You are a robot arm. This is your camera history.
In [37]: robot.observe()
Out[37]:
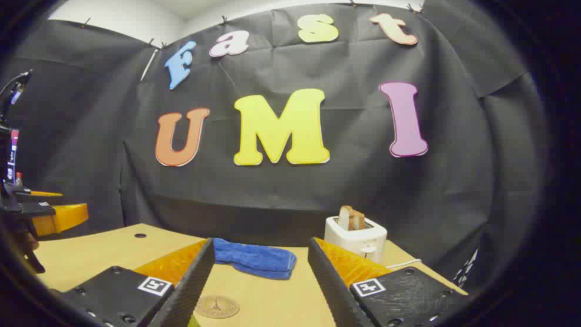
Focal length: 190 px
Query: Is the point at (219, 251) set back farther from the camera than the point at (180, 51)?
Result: No
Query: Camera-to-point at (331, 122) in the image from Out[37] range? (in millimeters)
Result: 613
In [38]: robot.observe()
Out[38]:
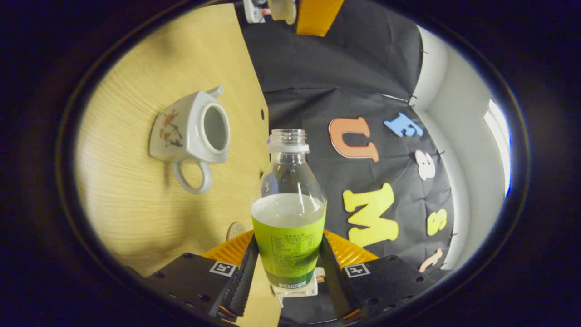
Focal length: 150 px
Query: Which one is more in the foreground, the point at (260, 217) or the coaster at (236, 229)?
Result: point at (260, 217)
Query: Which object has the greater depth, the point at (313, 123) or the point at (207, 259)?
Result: point at (313, 123)
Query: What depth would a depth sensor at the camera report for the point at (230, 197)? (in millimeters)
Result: 271
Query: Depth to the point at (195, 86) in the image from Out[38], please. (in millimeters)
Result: 179
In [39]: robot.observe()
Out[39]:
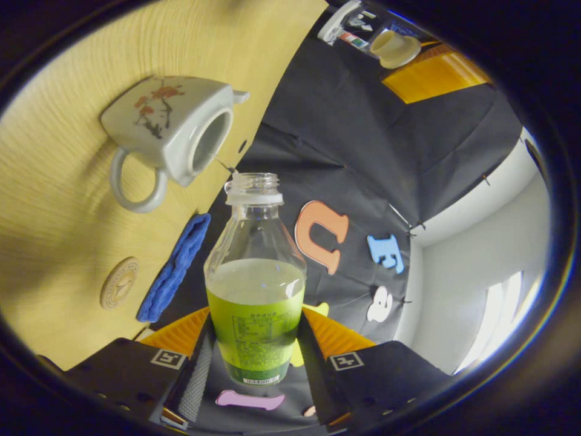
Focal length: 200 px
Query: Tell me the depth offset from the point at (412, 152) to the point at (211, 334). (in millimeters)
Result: -820
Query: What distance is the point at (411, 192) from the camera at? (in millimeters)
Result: 1159
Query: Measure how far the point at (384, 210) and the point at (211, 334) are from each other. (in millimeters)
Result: 1361
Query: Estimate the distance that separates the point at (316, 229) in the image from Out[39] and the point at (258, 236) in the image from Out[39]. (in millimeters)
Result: 779
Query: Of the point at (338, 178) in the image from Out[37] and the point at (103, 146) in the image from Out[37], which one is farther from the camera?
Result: point at (103, 146) in the image from Out[37]
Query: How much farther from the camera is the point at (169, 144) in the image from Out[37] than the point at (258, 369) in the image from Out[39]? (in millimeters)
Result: 676
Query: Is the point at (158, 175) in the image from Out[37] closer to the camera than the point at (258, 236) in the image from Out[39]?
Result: No
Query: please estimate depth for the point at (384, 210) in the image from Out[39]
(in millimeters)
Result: 1251
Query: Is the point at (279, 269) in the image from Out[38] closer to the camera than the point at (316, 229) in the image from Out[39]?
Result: Yes
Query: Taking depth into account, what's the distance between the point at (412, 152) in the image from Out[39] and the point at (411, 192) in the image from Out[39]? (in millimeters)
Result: 356
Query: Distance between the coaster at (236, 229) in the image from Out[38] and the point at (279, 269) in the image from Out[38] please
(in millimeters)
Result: 184
